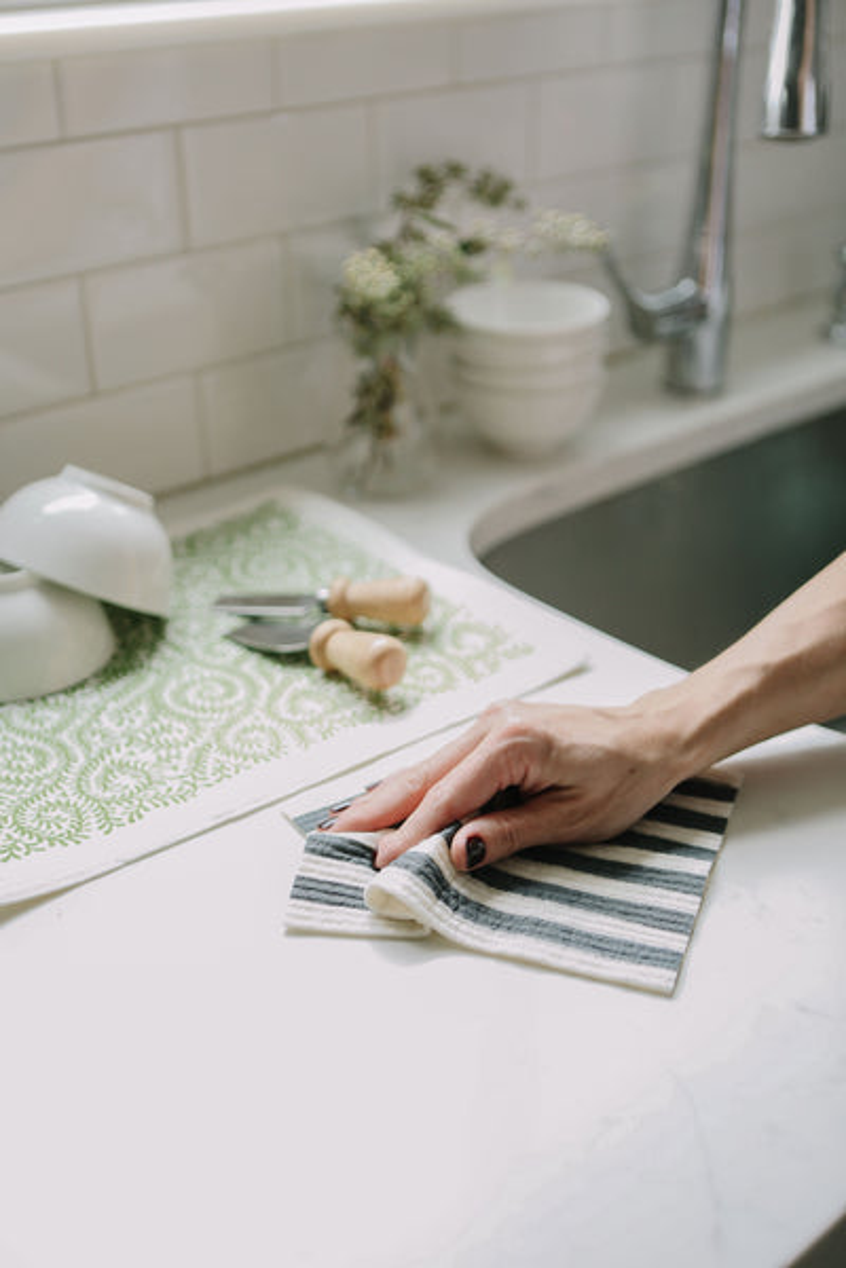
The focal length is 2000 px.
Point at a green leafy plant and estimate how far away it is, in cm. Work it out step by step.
Pixel: (434, 269)
Edge pixels: (350, 421), (512, 182)
Apparent span = √((512 - 350)² + (421 - 182)²) = 289 px
Physical span ≈ 19.8 cm
Depth = focal length × physical span / apparent span = 2000 × 19.8 / 289 = 137.0 cm
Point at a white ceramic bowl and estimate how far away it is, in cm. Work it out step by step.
Pixel: (527, 320)
Edge pixels: (457, 322), (608, 318)
Apparent span = √((608 - 457)² + (322 - 318)²) = 151 px
Physical span ≈ 10.9 cm
Depth = focal length × physical span / apparent span = 2000 × 10.9 / 151 = 144.4 cm
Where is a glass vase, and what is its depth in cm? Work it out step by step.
Pixel: (385, 430)
Edge pixels: (377, 497), (398, 347)
Apparent span = √((398 - 377)² + (497 - 347)²) = 151 px
Physical span ≈ 10.5 cm
Depth = focal length × physical span / apparent span = 2000 × 10.5 / 151 = 139.1 cm
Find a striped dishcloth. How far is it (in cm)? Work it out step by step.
Pixel: (531, 890)
Edge pixels: (290, 899), (705, 886)
Apparent span = √((705 - 290)² + (899 - 886)²) = 415 px
Physical span ≈ 21.0 cm
Depth = focal length × physical span / apparent span = 2000 × 21.0 / 415 = 101.2 cm
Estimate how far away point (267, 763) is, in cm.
110.6
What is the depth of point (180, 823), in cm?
106.7
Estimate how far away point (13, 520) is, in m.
1.154
